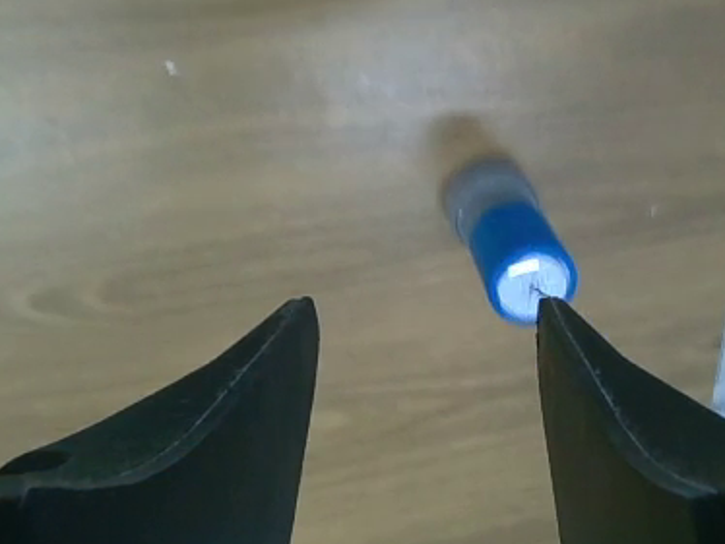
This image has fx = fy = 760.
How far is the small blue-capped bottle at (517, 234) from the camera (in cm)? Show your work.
Physical size ≈ 2.5 cm
Opposite edges: (473, 259), (544, 220)
Size in the image = √((544 − 473)² + (259 − 220)²) = 81 px
Depth = focal length × physical size ÷ size in the image = 760 × 2.5 ÷ 81 = 23.5 cm
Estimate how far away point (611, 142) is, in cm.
28.1
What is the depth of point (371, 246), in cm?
28.1
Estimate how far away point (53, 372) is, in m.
0.280
